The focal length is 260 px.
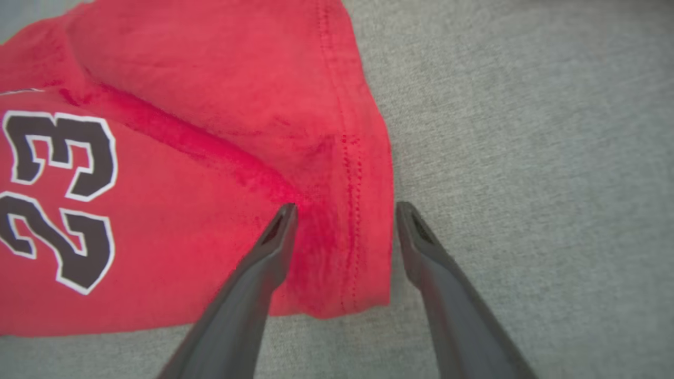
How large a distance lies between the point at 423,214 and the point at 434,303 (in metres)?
0.043

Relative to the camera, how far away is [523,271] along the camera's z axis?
9.7 centimetres

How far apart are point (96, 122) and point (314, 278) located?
132mm

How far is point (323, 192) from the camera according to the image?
0.106 meters

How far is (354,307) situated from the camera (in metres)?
0.098

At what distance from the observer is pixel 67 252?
0.433ft

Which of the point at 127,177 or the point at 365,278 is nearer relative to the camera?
the point at 365,278

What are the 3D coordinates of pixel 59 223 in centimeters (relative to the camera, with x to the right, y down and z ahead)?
(-14.5, 1.8, 13.0)

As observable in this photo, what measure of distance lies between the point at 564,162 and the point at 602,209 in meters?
0.022

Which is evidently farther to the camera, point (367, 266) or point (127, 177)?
point (127, 177)

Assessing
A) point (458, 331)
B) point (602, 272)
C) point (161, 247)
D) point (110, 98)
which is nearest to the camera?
point (458, 331)

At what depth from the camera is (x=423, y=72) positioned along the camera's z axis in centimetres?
11.9

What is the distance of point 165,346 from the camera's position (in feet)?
0.405

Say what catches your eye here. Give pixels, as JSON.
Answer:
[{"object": "garment", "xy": [210, 131]}]

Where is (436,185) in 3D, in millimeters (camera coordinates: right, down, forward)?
(42, -1, 109)

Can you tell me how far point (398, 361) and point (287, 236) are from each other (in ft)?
0.226

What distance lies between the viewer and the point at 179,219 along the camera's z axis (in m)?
0.120

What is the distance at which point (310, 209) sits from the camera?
0.363 ft
